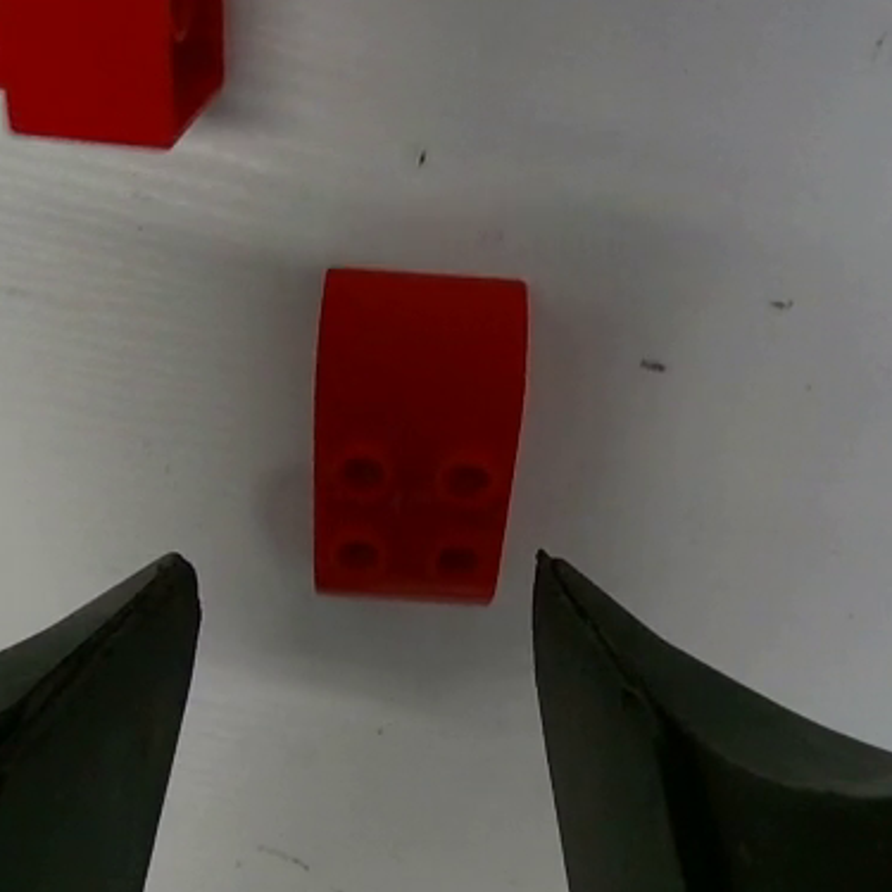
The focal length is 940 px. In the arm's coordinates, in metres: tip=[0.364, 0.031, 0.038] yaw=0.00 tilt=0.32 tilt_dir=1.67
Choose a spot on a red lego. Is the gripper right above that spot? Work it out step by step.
Red lego: pixel (419, 353)
Spot straight below the gripper: (364, 561)
Offset right in the picture ≈ 0.008 m
Offset up in the picture ≈ 0.035 m
Picture right, in the arm's axes = (cos(yaw), sin(yaw)) = (cos(0.00), sin(0.00)) = (1.000, 0.000)
Picture up, in the arm's axes = (-sin(yaw), cos(yaw)) = (0.000, 1.000)
Move = offset right * picture right + offset up * picture up = 0.008 * (1.000, 0.000) + 0.035 * (0.000, 1.000) = (0.008, 0.035) m
Goal = tip + move = (0.364, 0.031) + (0.008, 0.035) = (0.372, 0.066) m
Distance to move = sqrt(0.008^2 + 0.035^2) = 0.036 m
Lined up (within 0.02 m)? 0.036 >= 0.02, so no
